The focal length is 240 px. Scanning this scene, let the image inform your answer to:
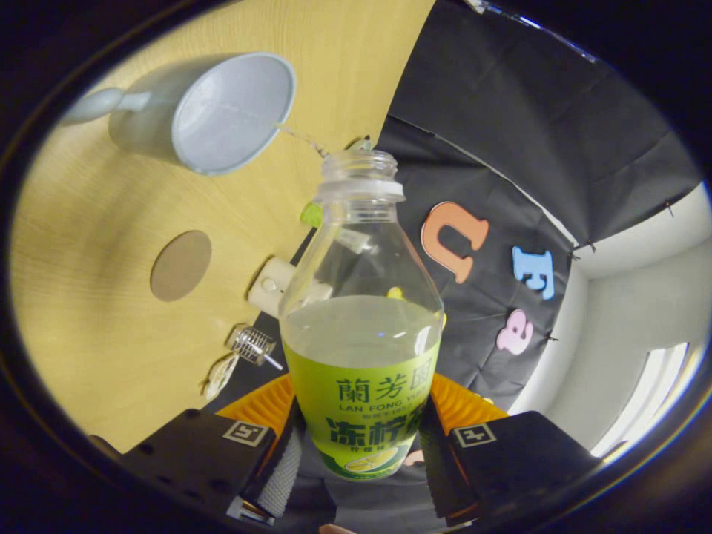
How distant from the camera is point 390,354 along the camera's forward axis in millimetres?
78

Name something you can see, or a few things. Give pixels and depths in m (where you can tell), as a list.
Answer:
- pale cup (211,112)
- round brown coaster (181,265): 0.296 m
- bottle (361,320): 0.081 m
- wooden desk (85,245)

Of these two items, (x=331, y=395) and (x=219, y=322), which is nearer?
(x=331, y=395)

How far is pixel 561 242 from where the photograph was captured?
1.000 m

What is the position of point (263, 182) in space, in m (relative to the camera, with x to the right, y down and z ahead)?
(-0.174, -0.182, 0.397)

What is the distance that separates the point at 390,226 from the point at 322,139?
52.0cm

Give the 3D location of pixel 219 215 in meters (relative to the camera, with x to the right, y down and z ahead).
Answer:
(-0.220, -0.095, 0.330)

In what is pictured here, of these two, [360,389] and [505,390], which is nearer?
[360,389]

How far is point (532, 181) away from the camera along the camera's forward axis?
861 millimetres

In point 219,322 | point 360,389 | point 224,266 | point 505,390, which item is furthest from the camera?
point 505,390

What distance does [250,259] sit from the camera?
57.2cm

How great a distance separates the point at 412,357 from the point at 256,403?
8.5 centimetres

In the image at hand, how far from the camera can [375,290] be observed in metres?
0.085

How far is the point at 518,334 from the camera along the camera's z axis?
35.81 inches

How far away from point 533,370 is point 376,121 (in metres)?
1.588

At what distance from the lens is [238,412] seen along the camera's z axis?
84 mm

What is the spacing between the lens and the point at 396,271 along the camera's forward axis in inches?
3.45

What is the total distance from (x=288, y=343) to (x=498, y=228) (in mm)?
1099
